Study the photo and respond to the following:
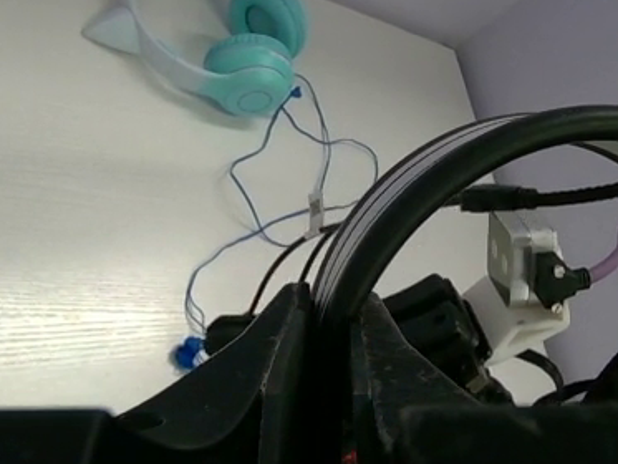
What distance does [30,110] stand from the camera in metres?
0.529

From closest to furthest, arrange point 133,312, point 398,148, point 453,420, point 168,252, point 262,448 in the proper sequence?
point 453,420, point 262,448, point 133,312, point 168,252, point 398,148

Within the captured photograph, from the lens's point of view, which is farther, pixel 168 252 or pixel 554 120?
pixel 168 252

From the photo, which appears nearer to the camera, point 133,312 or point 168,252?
point 133,312

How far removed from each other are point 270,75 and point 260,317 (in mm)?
522

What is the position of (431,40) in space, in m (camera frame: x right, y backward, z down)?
(0.189, -0.985, -0.295)

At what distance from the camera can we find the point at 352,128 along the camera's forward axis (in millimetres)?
775

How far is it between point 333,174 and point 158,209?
0.743 ft

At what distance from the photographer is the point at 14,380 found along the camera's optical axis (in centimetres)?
44.8

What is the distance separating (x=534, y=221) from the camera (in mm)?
314

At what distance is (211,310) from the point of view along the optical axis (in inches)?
22.11

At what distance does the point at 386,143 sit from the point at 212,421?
2.464ft

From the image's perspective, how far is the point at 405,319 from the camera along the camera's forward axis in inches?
12.99

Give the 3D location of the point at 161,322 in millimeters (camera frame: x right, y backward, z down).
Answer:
(-117, -530, 72)

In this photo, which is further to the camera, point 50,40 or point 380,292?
point 380,292

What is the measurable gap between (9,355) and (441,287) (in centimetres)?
30.1

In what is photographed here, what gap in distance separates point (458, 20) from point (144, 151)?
0.577 meters

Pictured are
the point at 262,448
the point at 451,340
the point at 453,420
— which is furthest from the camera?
the point at 451,340

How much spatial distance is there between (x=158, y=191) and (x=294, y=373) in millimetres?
489

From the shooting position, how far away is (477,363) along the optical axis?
11.97 inches

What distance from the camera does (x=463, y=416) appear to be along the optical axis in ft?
0.109

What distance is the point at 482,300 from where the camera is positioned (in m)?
0.325

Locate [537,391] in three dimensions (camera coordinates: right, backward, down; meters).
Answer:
(0.292, -0.807, 0.204)
